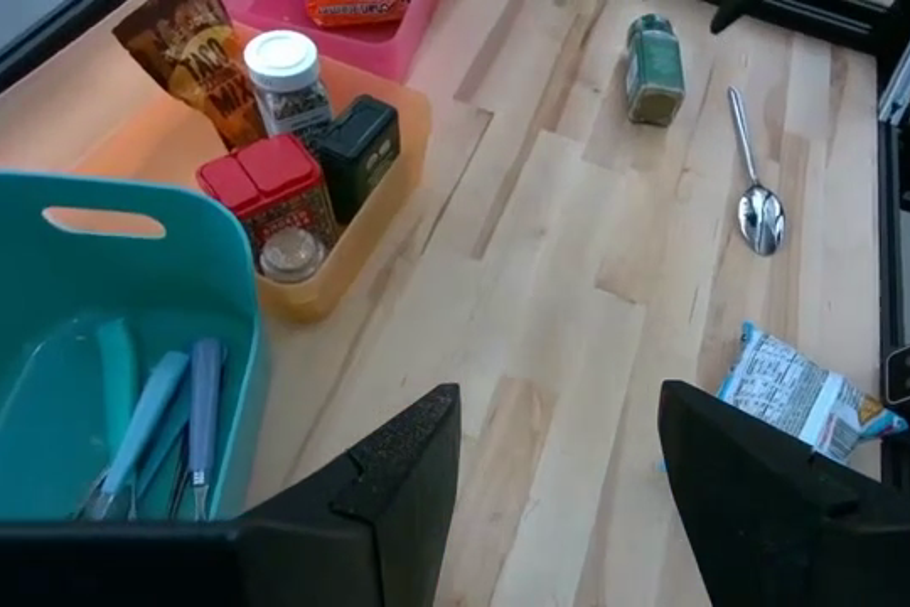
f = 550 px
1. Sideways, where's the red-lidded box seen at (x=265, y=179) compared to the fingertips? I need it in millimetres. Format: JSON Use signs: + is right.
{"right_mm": -161}
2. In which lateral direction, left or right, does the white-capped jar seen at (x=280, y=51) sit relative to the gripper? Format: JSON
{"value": "left"}
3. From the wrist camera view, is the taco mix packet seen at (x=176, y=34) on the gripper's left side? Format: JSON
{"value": true}
